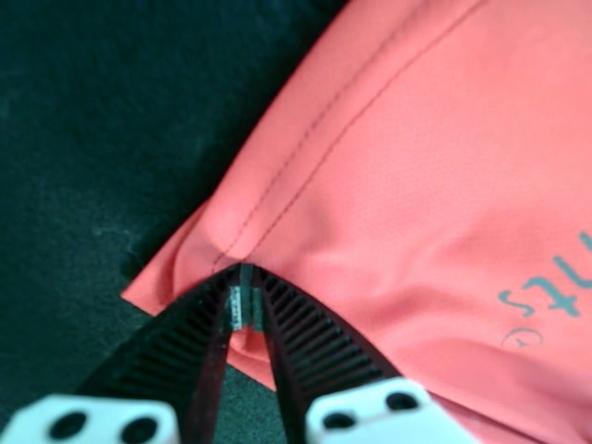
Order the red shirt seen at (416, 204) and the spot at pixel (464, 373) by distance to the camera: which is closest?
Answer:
the red shirt seen at (416, 204)
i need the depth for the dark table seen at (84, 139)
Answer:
12.1 cm
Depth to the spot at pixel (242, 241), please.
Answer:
13.1 cm
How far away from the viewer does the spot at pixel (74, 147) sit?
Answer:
12.2 cm
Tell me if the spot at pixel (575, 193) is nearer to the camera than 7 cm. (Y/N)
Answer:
N
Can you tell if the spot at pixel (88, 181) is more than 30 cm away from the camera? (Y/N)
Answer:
N
